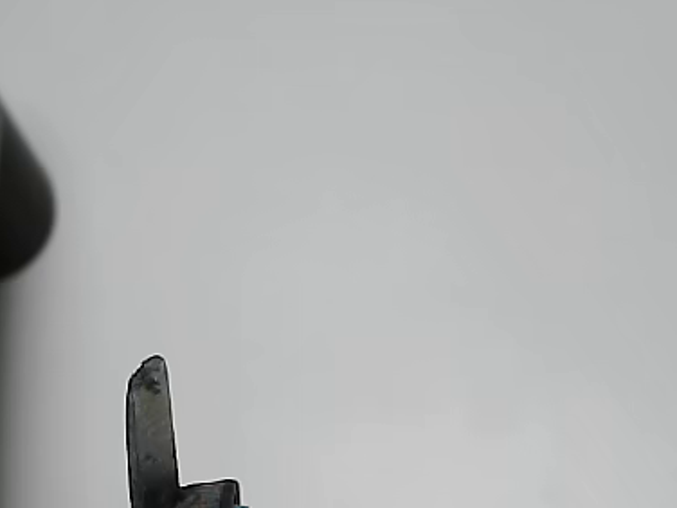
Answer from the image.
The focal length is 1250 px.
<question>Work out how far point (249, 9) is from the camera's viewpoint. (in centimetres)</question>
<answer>35.8 cm</answer>
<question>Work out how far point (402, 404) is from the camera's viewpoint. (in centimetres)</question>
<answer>29.8 cm</answer>
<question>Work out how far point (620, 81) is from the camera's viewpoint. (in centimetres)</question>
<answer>33.0 cm</answer>
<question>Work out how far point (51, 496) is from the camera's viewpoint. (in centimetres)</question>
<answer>30.0 cm</answer>
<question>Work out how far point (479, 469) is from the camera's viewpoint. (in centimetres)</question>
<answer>28.7 cm</answer>
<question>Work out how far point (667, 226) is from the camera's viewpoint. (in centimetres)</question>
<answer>30.8 cm</answer>
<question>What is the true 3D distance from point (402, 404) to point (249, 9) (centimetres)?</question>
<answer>13.0 cm</answer>
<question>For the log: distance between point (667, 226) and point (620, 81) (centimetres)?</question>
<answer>4.6 cm</answer>
